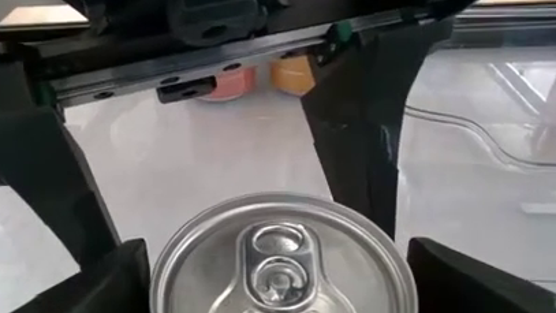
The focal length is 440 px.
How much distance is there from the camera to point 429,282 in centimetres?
9.8

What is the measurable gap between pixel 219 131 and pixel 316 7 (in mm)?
200

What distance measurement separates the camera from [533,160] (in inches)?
12.28

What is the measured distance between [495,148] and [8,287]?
319 mm

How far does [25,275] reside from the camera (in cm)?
22.6

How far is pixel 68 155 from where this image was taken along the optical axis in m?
0.103

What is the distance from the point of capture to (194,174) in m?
0.296

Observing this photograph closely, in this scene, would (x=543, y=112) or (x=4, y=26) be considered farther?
(x=4, y=26)

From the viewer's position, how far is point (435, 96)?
0.378m

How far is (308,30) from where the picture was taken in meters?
0.143

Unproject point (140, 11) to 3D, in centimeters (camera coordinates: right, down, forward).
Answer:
(-3.5, -3.7, 11.3)

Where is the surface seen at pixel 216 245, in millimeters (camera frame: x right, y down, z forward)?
(-13, 19, 94)

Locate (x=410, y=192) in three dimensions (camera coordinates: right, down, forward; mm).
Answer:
(83, 23, 287)

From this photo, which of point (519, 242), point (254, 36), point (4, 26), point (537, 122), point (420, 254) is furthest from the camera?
point (4, 26)

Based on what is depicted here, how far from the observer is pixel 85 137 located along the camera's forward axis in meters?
0.330

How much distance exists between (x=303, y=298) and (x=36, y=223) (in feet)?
0.757

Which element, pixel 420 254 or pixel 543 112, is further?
pixel 543 112

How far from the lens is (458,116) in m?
0.354

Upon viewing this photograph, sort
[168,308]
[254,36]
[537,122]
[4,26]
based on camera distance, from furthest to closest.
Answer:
[4,26], [537,122], [254,36], [168,308]

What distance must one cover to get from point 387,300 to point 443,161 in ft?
0.798

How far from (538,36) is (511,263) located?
0.298 metres

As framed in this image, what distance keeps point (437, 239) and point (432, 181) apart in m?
0.051

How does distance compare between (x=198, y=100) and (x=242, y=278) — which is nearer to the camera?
(x=242, y=278)
